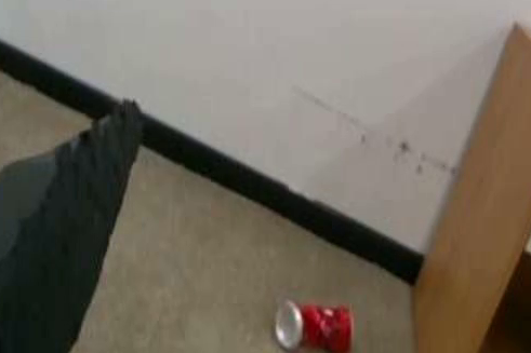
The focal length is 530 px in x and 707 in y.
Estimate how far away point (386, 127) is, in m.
0.98
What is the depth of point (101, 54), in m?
1.00
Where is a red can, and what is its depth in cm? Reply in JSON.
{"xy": [302, 325], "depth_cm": 79.7}
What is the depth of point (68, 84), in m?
1.02
